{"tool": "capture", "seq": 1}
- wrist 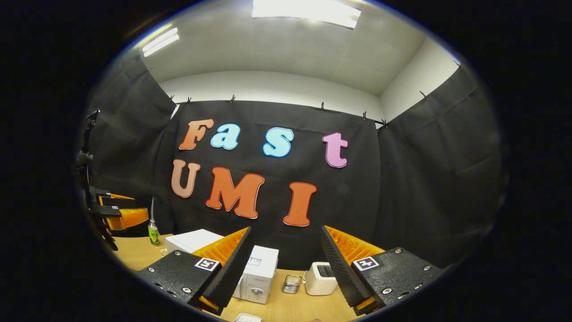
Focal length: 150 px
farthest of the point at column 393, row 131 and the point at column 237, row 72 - the point at column 237, row 72
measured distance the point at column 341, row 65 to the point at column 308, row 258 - 2660 mm
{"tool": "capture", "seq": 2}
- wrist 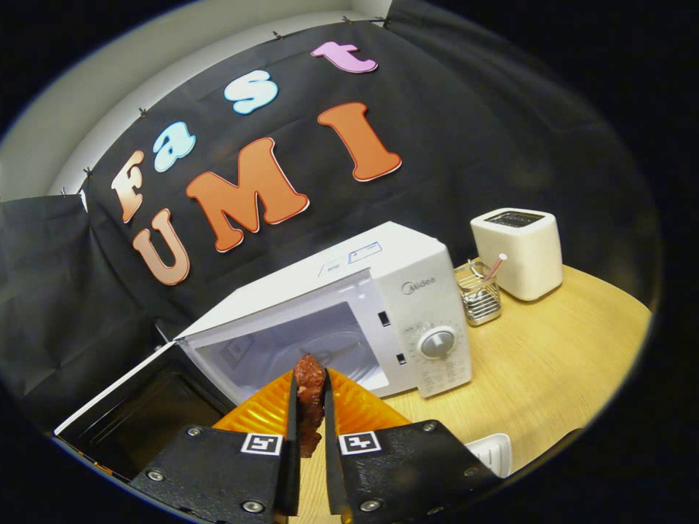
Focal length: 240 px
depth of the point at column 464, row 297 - 424 mm
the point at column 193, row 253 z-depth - 660 mm
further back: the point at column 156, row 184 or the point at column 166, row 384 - the point at column 156, row 184
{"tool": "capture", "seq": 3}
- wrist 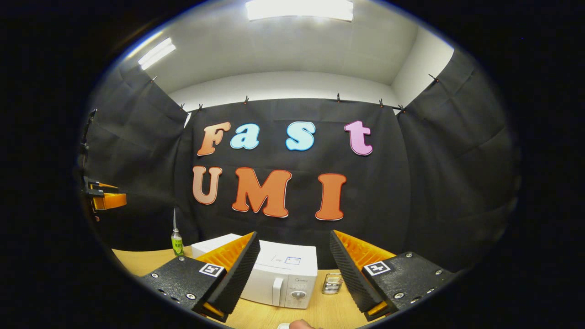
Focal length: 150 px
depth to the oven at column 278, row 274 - 291 mm
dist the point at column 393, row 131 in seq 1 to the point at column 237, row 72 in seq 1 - 2685 mm
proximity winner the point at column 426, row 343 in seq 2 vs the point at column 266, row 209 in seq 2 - the point at column 426, row 343 in seq 2
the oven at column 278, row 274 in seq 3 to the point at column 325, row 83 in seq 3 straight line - 2433 mm
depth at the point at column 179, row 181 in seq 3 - 869 mm
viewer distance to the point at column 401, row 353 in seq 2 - 271 mm
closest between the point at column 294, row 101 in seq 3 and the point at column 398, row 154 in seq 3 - the point at column 398, row 154 in seq 3
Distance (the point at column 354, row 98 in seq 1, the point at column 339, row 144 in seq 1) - 1654 mm
